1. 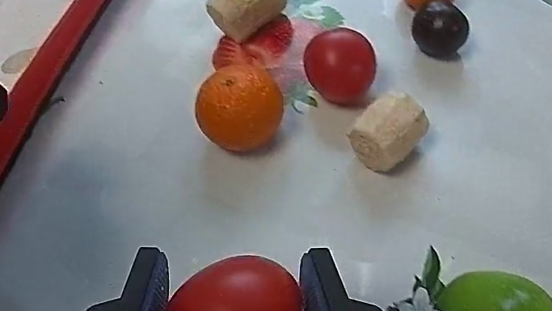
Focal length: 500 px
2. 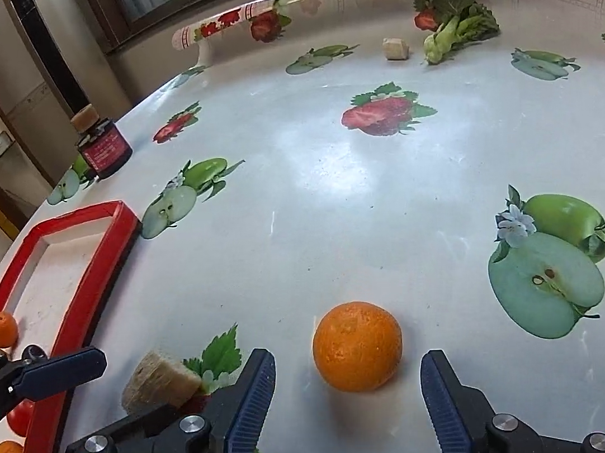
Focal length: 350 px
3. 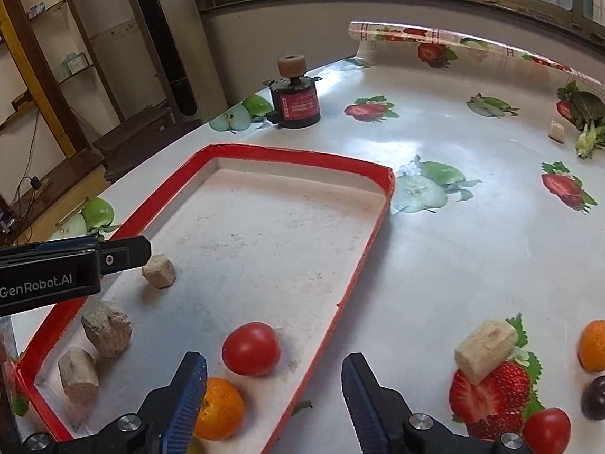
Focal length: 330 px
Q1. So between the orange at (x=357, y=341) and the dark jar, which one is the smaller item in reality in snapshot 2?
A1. the orange

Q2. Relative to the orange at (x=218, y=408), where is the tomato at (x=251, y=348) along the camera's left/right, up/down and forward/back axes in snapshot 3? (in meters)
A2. right 0.016 m, up 0.028 m, forward 0.021 m

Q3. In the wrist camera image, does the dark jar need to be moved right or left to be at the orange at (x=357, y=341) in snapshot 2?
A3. right

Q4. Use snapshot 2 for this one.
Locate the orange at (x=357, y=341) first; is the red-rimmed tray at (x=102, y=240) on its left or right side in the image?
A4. left

